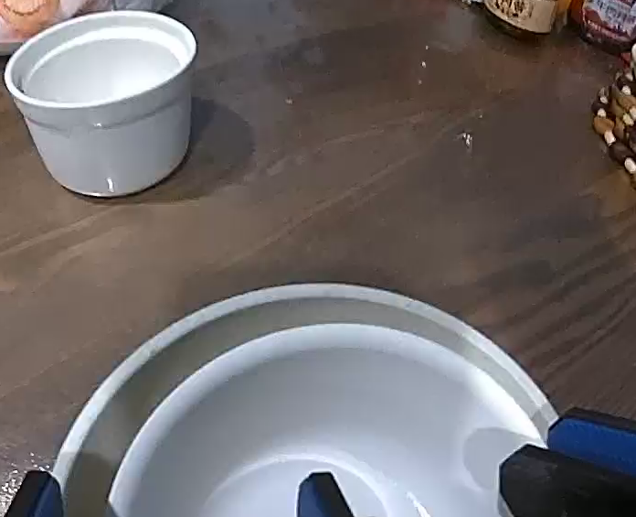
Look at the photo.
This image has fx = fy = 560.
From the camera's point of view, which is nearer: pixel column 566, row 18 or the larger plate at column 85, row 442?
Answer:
larger plate at column 85, row 442
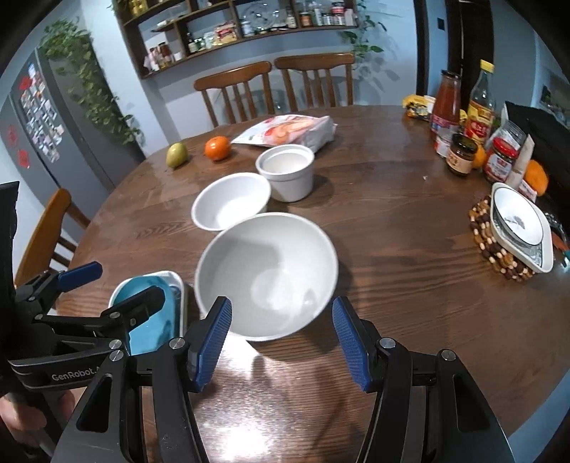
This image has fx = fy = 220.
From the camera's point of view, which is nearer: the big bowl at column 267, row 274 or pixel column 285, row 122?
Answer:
big bowl at column 267, row 274
